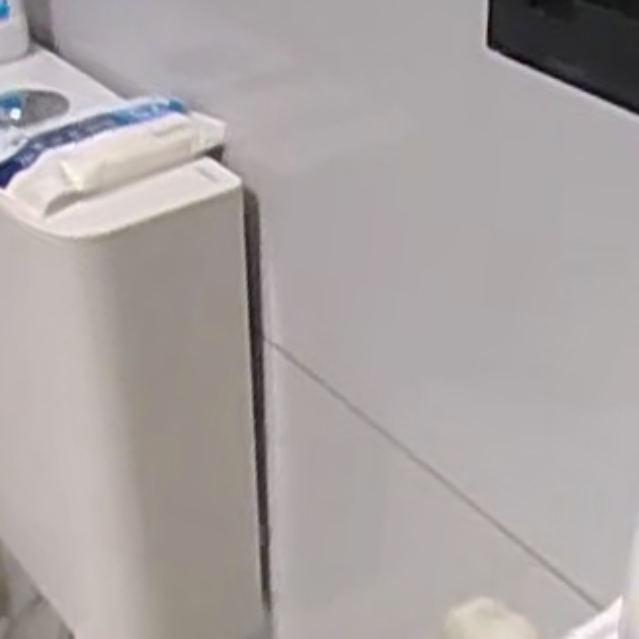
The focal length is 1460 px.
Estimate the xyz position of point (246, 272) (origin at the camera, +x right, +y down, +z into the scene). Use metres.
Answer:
(-0.044, -0.029, 0.880)

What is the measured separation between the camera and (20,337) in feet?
3.19

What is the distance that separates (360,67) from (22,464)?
1.219 feet

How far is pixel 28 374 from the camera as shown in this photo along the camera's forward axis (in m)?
0.99

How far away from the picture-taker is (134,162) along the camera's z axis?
2.798 feet

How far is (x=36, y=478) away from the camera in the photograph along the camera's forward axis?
1035 mm

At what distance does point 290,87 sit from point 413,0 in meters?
0.16

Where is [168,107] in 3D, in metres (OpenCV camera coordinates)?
(-0.095, -0.133, 0.904)

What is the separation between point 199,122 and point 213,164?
0.04 meters

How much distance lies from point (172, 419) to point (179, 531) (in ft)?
0.29

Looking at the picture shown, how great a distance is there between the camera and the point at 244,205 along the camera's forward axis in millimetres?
875

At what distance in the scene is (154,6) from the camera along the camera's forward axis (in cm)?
101.7

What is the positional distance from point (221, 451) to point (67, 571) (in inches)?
6.50

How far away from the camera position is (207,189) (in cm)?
85.5

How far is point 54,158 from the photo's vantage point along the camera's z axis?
2.789ft

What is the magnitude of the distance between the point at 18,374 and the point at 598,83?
0.66 meters

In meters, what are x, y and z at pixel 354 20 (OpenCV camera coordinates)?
(0.022, -0.186, 0.897)

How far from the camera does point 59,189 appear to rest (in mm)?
835
